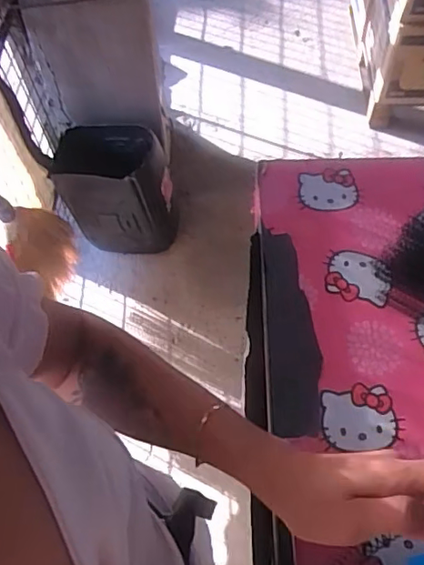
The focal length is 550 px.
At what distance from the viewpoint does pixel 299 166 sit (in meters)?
0.778

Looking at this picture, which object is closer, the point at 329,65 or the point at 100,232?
the point at 100,232

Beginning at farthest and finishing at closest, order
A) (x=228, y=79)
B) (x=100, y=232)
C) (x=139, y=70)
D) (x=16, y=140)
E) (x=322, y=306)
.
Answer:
(x=228, y=79) > (x=100, y=232) > (x=139, y=70) > (x=16, y=140) > (x=322, y=306)

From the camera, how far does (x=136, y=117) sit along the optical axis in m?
1.633

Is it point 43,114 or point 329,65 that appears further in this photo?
point 329,65

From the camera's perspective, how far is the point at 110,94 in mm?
1565

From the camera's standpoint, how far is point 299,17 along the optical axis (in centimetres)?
240.9

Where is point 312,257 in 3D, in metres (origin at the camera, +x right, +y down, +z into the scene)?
(0.127, -0.031, 0.689)

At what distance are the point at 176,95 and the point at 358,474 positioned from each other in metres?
2.058

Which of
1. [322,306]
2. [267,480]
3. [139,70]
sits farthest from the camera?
[139,70]

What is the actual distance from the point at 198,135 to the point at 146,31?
2.364ft

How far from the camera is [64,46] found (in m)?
1.427

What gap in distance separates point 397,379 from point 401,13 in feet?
4.780

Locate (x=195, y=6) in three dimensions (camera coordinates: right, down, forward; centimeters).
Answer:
(-7.6, -125.0, 250.1)

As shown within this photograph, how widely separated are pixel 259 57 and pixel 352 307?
6.216ft

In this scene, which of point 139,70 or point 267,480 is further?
point 139,70

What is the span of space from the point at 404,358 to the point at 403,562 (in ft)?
0.696

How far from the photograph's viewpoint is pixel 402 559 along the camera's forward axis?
1.675 ft

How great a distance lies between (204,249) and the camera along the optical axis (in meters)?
1.787

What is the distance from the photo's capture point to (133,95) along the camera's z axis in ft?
5.156

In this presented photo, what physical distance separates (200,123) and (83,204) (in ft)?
2.290

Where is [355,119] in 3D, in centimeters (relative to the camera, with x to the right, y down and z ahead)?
(53.7, -61.0, 205.4)

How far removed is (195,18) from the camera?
245.7 centimetres
